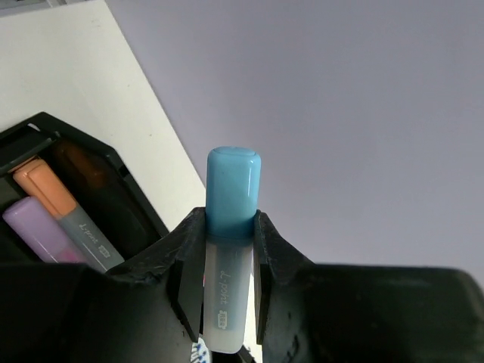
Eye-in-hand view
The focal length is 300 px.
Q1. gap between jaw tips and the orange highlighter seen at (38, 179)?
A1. 15.8cm

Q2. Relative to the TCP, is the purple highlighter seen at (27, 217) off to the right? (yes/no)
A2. no

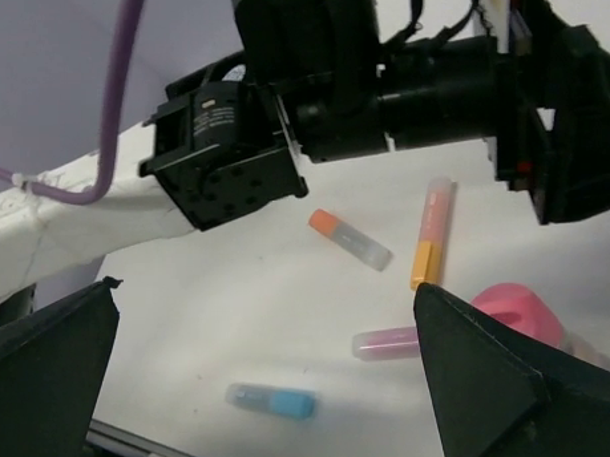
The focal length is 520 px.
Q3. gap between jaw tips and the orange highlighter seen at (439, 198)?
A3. 38.1cm

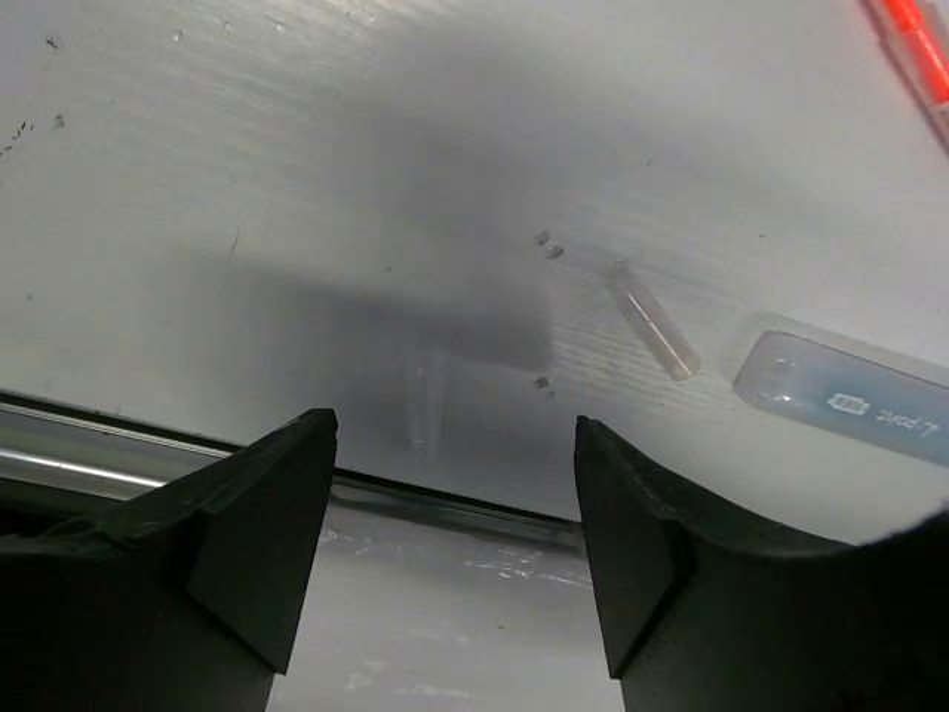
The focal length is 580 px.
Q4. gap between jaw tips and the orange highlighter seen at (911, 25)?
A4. 14.3cm

